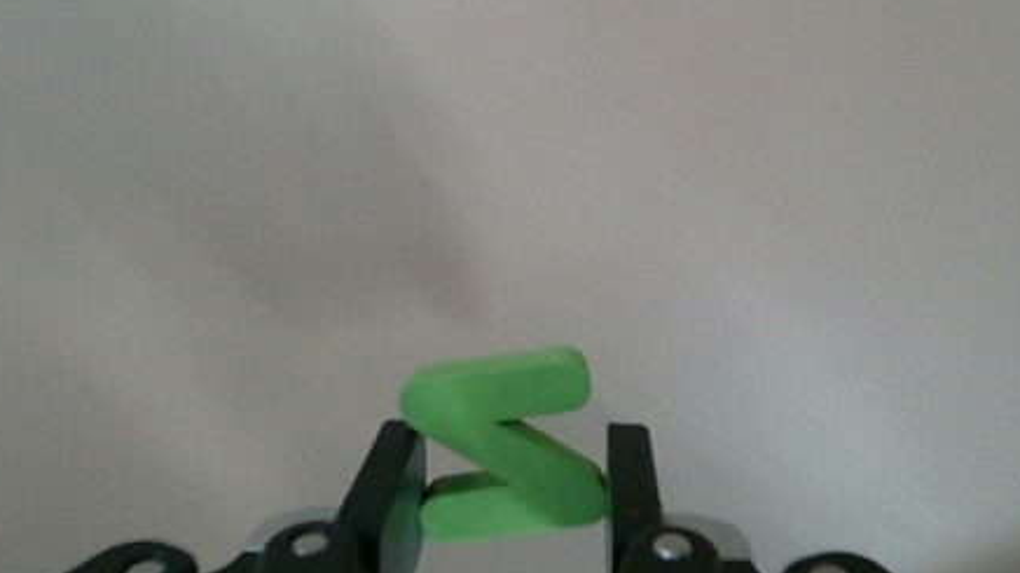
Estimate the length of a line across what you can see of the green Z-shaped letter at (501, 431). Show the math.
True span ≈ 3.2 cm
Edges: (491, 356), (516, 534)
Apparent span = sqrt((516 - 491)^2 + (534 - 356)^2) = 180 px
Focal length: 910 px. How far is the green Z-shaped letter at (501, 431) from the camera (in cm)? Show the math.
Depth = focal length * true span / apparent span = 910 * 3.2 / 180 = 16.2 cm
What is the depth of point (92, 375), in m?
0.200
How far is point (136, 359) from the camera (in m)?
0.201
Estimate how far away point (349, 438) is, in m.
0.209
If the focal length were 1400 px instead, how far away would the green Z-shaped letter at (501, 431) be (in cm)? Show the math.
Depth = focal length * true span / apparent span = 1400 * 3.2 / 180 = 24.9 cm
